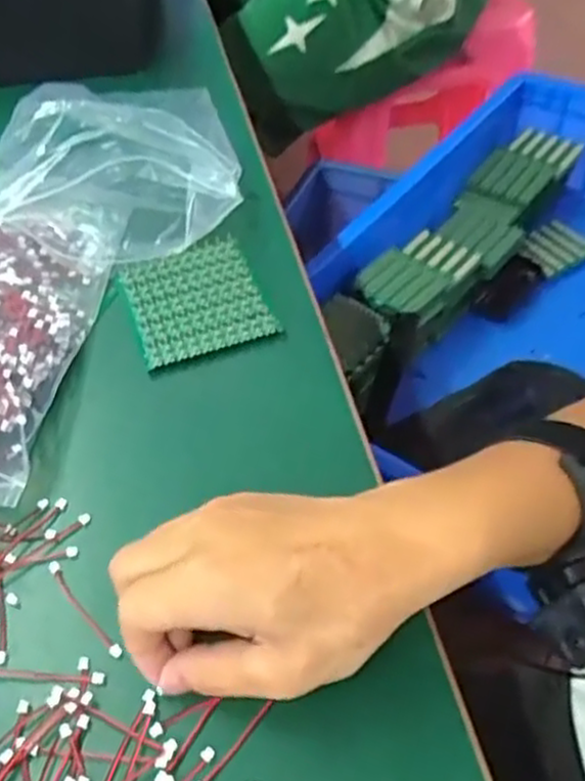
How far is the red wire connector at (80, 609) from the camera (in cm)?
33.5
